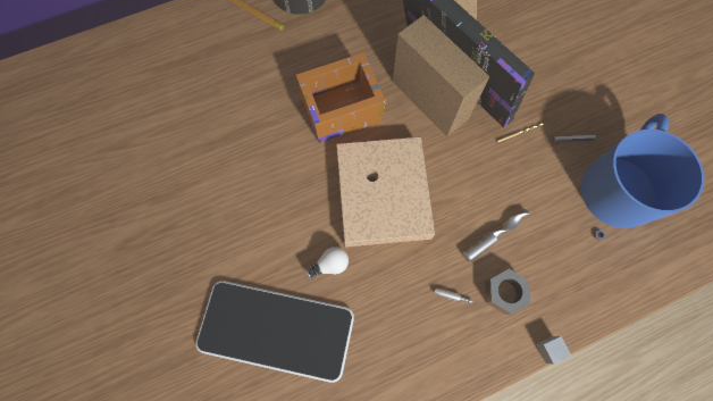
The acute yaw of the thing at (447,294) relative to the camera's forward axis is 71 degrees.
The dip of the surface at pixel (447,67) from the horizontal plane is 0 degrees.
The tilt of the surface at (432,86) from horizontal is 90 degrees.
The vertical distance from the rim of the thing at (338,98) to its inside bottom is 3.9 cm.
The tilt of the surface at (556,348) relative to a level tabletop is 0 degrees.
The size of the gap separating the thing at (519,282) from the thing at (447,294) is 1.4 cm.
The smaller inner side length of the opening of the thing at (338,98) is 4.7 cm.
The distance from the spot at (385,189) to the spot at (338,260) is 9.0 cm.
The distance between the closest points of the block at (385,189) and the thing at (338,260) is 0.6 cm.
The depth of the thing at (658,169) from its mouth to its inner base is 6.8 cm.
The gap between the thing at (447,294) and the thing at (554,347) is 7.4 cm.
